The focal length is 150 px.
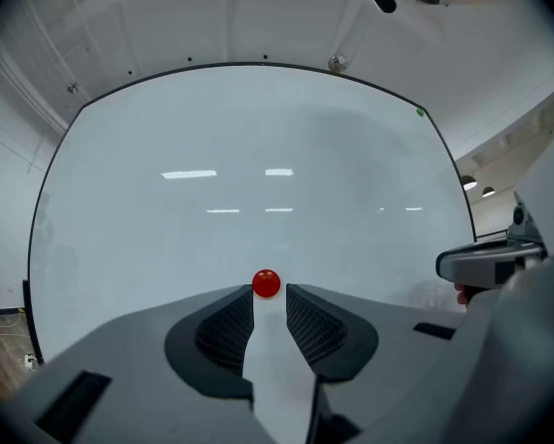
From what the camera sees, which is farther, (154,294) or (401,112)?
(401,112)

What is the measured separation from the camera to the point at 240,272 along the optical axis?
0.535 feet

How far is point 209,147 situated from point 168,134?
83mm

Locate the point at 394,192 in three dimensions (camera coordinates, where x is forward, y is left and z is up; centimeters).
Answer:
(20.8, -19.2, 4.6)

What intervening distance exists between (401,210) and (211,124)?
33.1cm

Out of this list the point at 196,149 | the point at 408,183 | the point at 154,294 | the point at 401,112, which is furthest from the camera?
the point at 401,112

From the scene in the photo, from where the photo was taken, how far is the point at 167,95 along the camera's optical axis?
0.20 metres

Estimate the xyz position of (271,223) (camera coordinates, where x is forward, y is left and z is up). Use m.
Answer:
(0.177, 0.006, -0.002)

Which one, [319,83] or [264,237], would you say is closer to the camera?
[264,237]

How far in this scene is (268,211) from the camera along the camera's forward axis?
17.9 centimetres

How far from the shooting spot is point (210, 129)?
0.19m

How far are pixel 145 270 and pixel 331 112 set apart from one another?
379 millimetres

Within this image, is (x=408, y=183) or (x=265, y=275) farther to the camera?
(x=408, y=183)

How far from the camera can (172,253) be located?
0.16 meters

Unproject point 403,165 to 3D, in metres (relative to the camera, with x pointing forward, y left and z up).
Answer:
(0.224, -0.239, 0.103)

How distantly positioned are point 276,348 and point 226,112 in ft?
1.12

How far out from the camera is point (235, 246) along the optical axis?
0.17m

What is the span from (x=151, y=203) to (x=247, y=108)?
0.679 ft

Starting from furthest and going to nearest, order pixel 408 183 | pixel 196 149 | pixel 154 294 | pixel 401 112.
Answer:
pixel 401 112 > pixel 408 183 > pixel 196 149 > pixel 154 294

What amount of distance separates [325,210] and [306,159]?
7.7cm

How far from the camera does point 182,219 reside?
166 mm

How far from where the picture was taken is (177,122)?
190 mm

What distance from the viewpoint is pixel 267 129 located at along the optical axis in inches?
7.96
